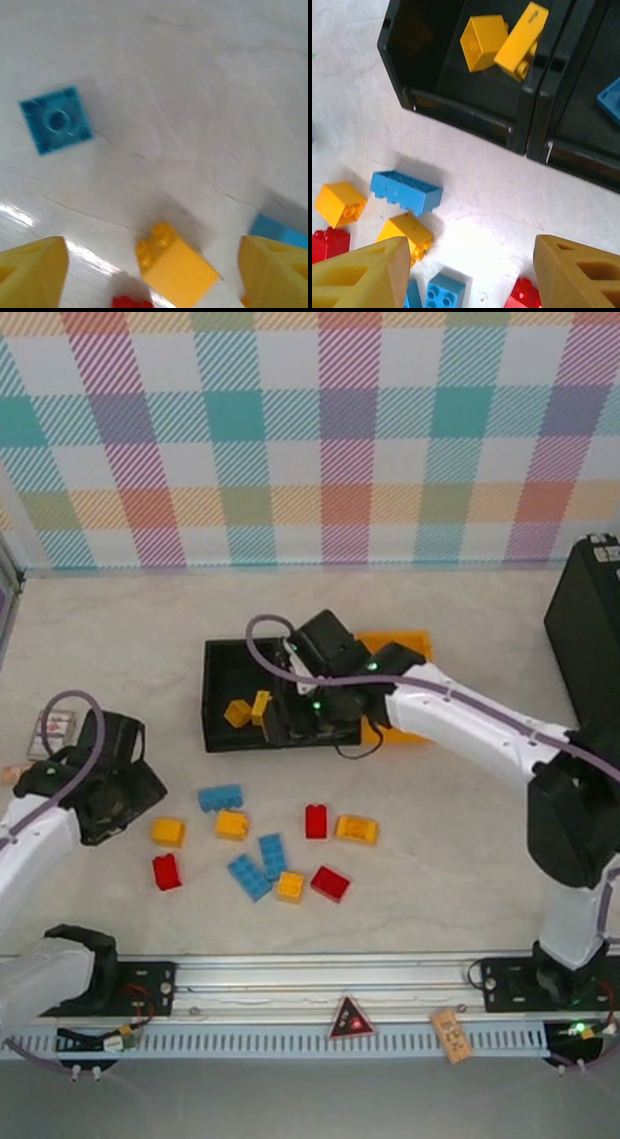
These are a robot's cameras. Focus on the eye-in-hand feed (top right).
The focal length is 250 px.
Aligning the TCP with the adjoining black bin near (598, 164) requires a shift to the right.
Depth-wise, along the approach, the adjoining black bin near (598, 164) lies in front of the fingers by 71 millimetres.
